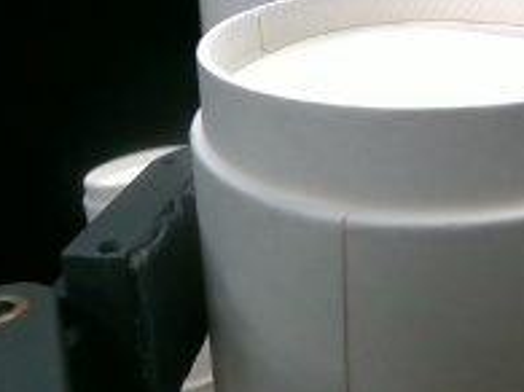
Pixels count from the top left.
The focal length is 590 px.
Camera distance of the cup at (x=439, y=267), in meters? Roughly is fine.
0.05m from the camera.
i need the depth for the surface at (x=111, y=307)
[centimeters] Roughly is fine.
7cm from the camera.
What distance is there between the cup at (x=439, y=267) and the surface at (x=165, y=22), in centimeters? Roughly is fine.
Best guess: 141cm.
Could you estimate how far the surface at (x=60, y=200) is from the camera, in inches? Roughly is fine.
The depth is 50in.
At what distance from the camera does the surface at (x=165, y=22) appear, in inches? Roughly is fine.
Roughly 54in.
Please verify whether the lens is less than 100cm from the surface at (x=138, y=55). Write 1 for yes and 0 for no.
0
